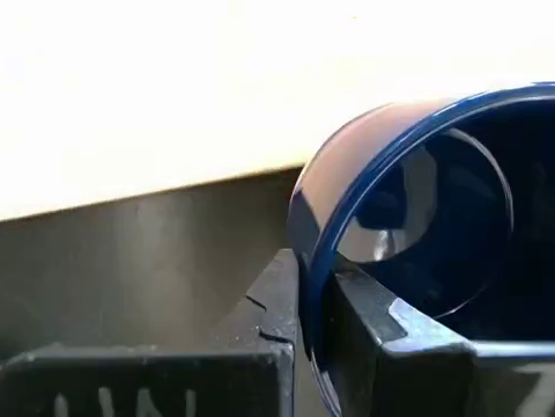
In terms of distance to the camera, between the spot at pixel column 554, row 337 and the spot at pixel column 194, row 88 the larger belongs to the spot at pixel column 194, row 88.
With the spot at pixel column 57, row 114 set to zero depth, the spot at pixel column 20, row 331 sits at 4.7cm.
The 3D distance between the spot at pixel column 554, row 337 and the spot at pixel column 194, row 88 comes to 19.6cm.
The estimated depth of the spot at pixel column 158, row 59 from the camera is 20.5cm.
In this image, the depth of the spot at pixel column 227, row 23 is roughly 20.8cm.
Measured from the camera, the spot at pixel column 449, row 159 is 14.2cm away.
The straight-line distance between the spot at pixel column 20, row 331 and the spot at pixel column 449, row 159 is 27.7cm.
